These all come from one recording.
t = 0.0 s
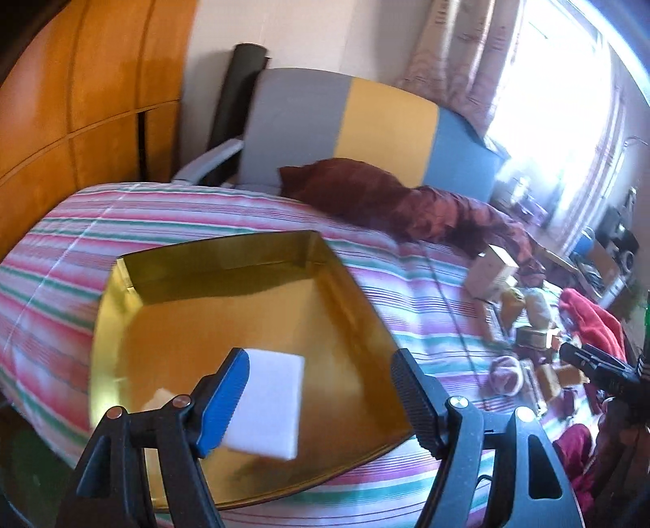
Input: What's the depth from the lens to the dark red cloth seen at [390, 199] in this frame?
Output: 0.413 metres.
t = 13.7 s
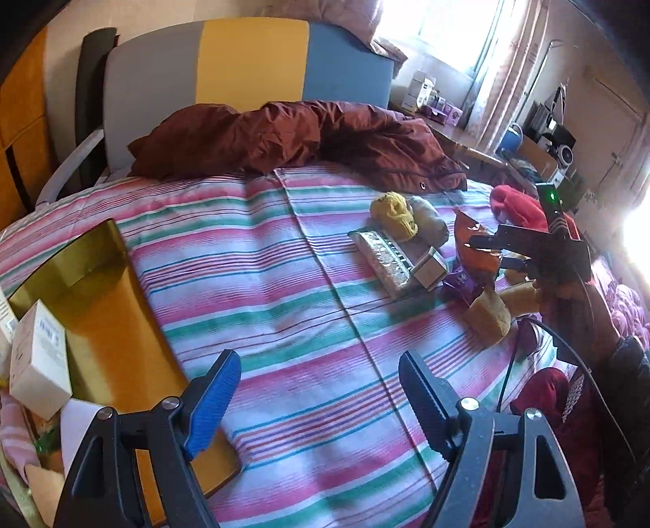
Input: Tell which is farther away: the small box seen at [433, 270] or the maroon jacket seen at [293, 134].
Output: The maroon jacket.
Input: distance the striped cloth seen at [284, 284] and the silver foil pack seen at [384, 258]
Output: 0.115 metres.
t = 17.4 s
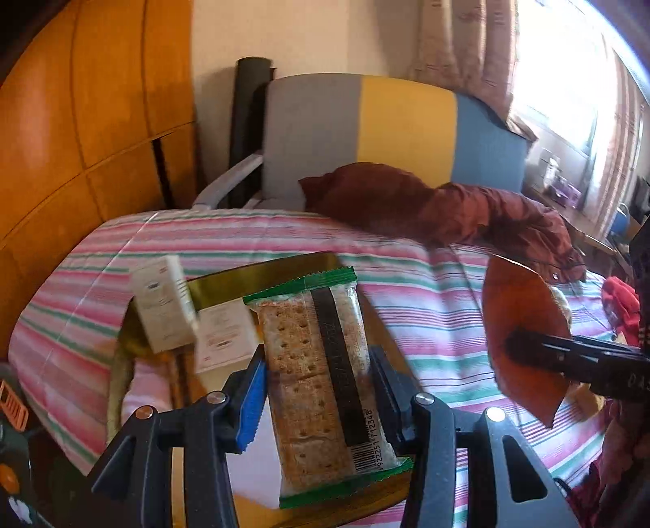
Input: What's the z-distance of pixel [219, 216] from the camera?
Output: 0.482 metres.
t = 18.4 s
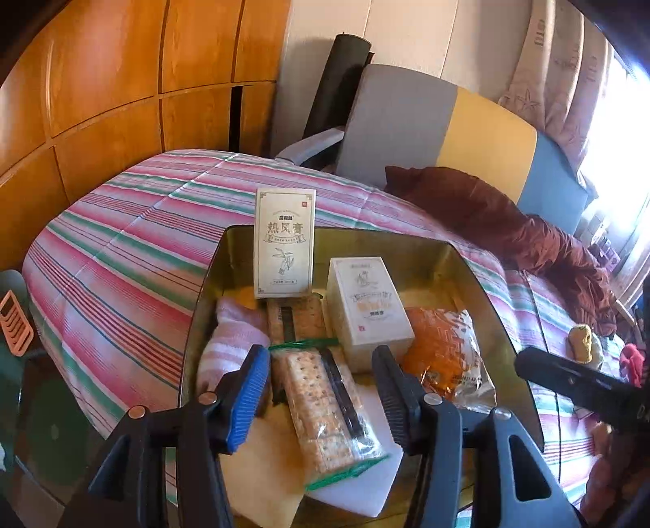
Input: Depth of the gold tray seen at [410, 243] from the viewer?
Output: 0.283 metres.
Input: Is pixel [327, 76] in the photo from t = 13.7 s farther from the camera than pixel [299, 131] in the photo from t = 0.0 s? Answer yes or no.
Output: No.
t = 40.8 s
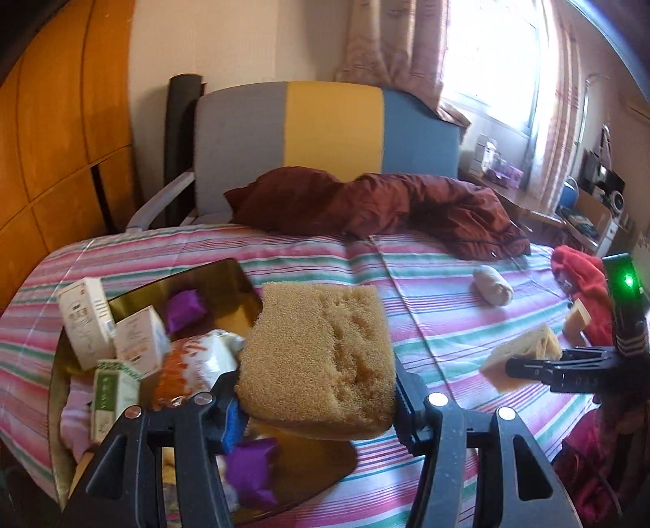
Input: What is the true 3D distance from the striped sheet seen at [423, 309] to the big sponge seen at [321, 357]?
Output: 0.267 metres.
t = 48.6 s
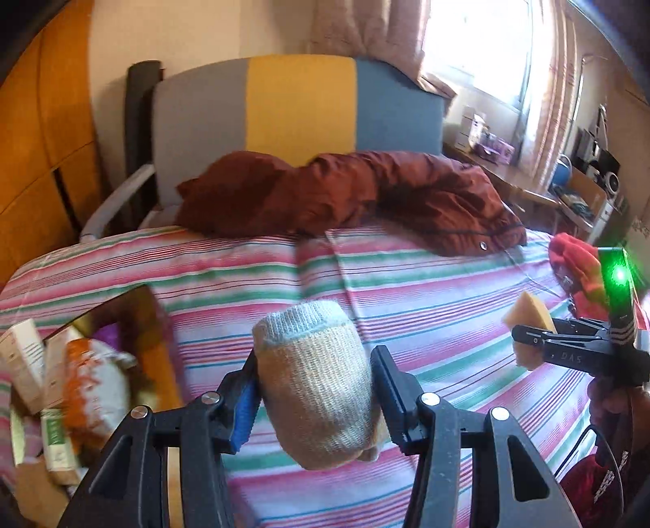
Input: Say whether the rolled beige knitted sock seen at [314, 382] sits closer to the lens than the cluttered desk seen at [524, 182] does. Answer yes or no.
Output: Yes.
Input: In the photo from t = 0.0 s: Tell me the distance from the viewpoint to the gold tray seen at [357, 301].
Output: 0.278 metres.
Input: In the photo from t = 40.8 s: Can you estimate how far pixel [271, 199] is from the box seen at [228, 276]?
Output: 0.187 metres.
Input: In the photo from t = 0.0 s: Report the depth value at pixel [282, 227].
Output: 0.410 metres.
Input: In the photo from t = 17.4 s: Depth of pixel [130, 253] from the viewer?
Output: 0.401 metres.
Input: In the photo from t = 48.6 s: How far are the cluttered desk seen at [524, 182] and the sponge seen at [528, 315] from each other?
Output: 1.056 metres.
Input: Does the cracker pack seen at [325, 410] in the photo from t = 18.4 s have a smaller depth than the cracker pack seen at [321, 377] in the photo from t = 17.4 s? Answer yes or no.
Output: No.
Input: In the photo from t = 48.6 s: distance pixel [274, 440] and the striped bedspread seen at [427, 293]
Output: 0.246 metres.
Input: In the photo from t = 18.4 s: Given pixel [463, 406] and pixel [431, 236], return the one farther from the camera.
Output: Pixel [431, 236].
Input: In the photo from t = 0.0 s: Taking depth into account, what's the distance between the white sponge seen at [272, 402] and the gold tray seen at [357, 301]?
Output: 0.145 metres.
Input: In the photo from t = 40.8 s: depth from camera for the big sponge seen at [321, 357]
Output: 0.090 metres.
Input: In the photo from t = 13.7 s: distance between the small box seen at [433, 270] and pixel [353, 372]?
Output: 0.135 metres.
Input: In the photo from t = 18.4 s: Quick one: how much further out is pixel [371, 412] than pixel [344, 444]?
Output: 0.038 metres.
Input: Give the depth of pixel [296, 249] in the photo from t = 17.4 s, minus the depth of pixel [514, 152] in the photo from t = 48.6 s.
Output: -0.608 metres.
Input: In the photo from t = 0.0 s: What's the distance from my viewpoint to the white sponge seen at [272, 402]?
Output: 0.186 metres.
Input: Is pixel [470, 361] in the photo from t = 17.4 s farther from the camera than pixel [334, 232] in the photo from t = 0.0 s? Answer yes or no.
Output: No.
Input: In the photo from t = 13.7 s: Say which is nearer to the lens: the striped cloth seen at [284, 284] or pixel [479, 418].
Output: Pixel [479, 418].
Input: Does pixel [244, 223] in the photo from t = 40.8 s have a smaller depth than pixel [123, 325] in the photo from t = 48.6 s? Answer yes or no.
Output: No.
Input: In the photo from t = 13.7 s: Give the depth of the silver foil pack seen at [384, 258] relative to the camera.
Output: 0.276 metres.
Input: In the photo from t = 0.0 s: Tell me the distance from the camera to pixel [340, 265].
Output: 0.299 metres.
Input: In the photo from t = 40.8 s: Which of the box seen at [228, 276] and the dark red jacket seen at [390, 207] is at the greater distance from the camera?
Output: The dark red jacket.
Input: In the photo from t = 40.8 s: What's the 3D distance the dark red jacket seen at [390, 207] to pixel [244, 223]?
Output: 0.277 metres.
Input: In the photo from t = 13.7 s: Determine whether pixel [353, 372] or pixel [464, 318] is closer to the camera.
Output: Pixel [353, 372].
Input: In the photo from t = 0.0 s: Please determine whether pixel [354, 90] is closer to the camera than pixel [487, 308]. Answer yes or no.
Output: No.
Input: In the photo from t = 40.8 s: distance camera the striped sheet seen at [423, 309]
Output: 0.318 metres.
